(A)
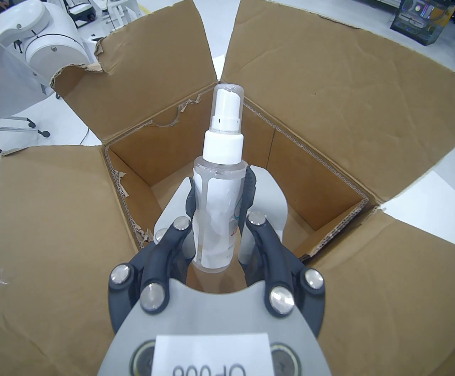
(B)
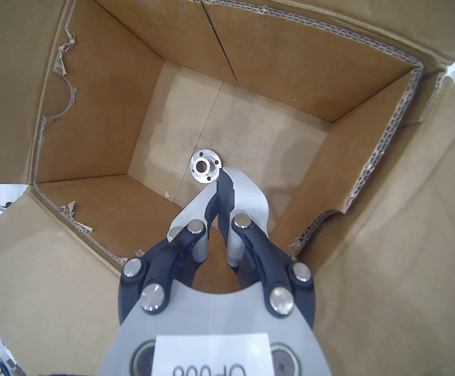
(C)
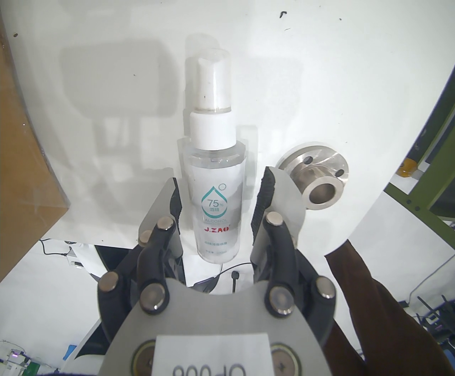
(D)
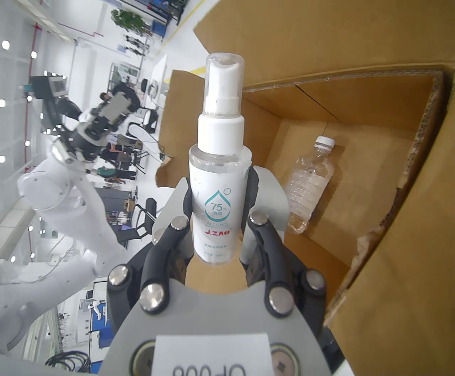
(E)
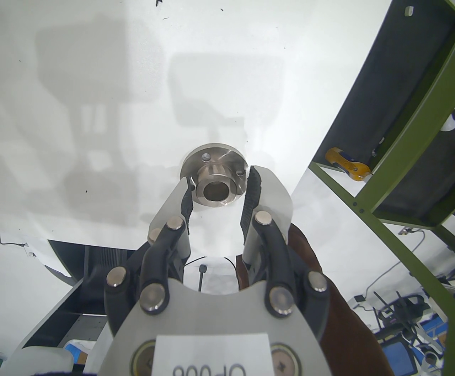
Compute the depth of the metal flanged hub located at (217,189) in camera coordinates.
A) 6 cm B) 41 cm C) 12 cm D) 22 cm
C
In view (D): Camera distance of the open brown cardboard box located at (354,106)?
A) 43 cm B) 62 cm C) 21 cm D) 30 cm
C
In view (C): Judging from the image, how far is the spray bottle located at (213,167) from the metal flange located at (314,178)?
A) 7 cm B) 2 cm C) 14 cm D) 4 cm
A
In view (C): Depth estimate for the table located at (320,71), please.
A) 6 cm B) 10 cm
B
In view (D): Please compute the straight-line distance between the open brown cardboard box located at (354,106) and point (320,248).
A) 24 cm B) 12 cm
A
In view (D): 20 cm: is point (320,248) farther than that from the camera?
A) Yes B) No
A
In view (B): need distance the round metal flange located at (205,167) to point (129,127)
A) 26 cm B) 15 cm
B
